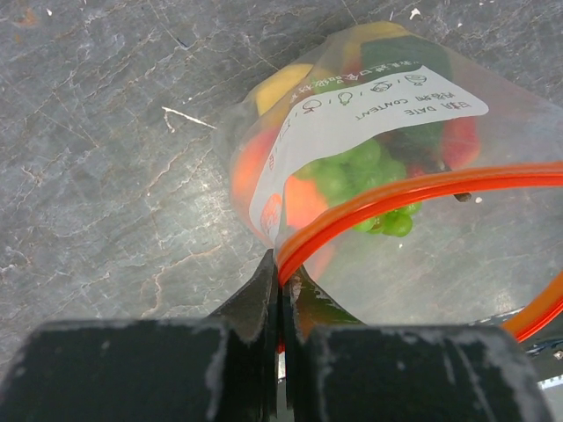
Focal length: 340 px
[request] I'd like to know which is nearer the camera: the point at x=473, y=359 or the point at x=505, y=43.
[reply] The point at x=473, y=359.
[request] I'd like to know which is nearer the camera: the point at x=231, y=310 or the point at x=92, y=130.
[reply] The point at x=231, y=310.
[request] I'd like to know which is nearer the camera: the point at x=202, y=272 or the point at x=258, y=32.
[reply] The point at x=258, y=32.
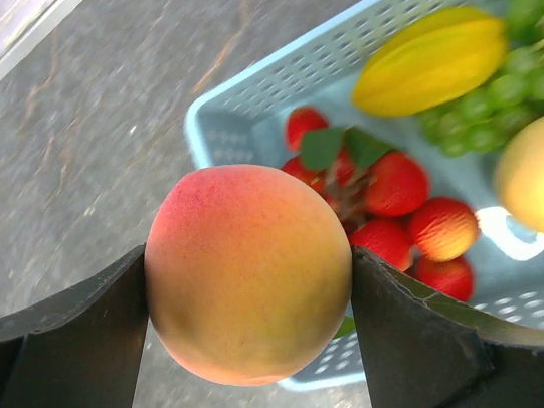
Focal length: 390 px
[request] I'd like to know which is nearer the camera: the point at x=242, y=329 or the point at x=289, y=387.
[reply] The point at x=242, y=329.
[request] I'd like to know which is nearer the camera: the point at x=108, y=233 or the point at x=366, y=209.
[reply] The point at x=366, y=209.
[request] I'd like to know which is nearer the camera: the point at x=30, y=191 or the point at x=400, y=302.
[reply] The point at x=400, y=302.
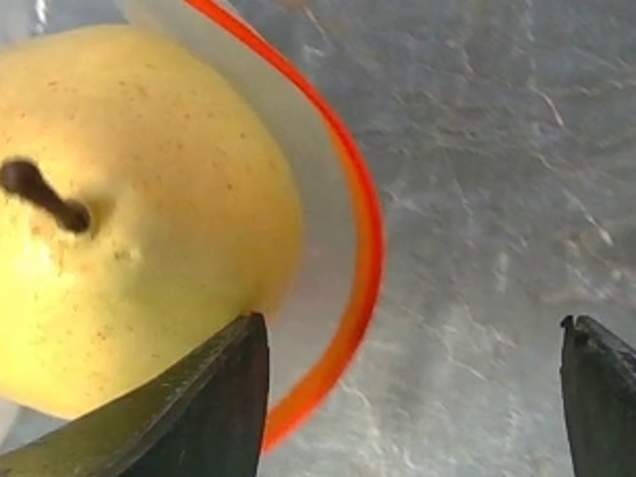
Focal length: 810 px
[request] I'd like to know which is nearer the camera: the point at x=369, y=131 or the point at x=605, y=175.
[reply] The point at x=605, y=175.
